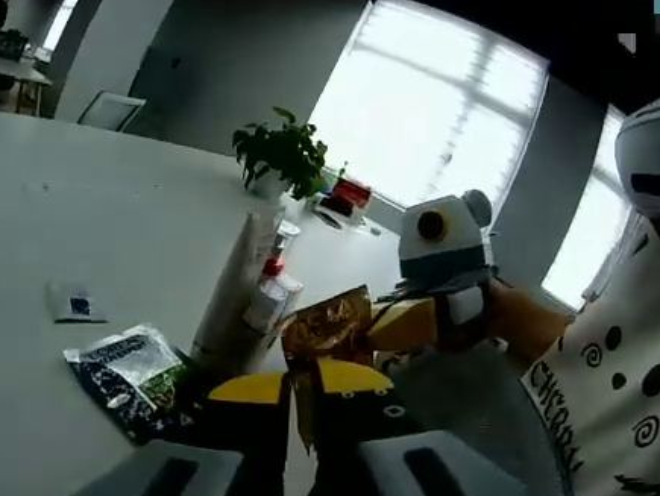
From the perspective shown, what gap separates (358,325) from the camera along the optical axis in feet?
0.504

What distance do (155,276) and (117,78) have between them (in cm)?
287.8

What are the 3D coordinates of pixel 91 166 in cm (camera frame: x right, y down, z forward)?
(-56.5, -18.4, 59.2)

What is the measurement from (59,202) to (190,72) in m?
3.132

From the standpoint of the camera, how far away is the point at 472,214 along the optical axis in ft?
0.814

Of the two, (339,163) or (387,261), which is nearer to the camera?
(387,261)

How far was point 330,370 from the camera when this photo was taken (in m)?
0.095

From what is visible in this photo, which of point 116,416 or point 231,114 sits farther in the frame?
point 231,114

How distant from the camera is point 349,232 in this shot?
1362mm

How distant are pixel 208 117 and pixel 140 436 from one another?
313.9 cm

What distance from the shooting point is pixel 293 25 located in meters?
2.492

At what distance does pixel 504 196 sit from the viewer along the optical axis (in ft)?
7.394

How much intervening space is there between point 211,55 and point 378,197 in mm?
2233

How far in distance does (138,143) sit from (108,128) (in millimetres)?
354

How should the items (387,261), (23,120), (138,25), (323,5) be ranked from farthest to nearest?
(323,5) > (138,25) > (387,261) > (23,120)

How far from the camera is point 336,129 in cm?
261.1

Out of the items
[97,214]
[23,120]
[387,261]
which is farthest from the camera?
[387,261]

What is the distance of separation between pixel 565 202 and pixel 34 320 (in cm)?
292.8

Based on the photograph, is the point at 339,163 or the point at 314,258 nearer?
the point at 314,258

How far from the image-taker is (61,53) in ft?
5.376

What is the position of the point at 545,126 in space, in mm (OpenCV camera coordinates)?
(1805, -914, 2055)

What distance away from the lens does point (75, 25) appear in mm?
1578

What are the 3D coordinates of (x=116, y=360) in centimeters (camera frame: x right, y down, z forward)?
(-19.2, 11.1, 23.6)
